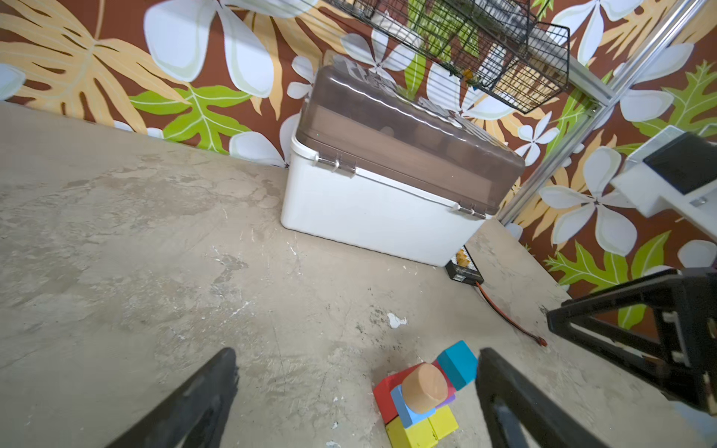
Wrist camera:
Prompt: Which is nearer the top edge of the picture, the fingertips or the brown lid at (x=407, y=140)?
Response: The brown lid at (x=407, y=140).

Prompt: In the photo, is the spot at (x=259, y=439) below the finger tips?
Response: Yes.

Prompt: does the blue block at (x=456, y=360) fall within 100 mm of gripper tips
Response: No.

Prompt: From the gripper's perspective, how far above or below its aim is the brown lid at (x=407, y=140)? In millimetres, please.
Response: Up by 30 mm.

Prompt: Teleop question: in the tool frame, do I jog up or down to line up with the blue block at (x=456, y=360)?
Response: Down.

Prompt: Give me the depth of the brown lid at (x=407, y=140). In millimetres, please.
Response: Around 320 mm.

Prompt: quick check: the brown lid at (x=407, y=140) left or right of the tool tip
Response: Right.

